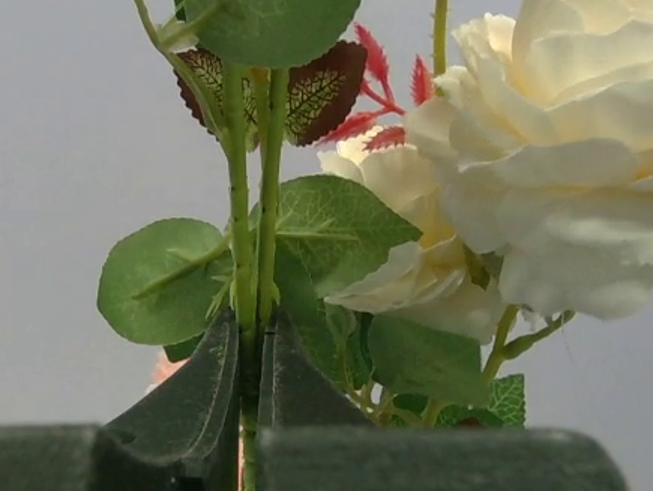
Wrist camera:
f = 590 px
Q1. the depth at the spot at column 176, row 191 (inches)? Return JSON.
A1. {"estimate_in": 19.4}

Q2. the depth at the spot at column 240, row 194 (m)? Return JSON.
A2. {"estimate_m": 0.130}

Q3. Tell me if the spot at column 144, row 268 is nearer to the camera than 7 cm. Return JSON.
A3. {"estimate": false}

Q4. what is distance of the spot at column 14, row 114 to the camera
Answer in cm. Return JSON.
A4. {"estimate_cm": 47.4}

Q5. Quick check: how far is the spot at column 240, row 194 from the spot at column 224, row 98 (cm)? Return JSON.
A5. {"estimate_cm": 2.3}

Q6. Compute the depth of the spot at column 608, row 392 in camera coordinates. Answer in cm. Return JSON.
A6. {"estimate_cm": 53.4}

